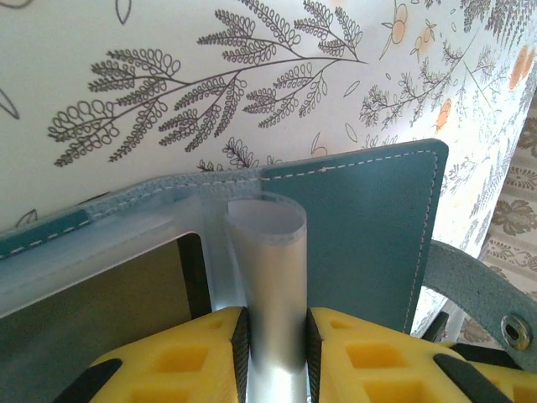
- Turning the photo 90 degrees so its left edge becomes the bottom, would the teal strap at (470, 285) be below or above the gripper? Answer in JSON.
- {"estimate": "above"}
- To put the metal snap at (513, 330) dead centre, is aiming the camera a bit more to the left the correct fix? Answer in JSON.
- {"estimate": "no"}
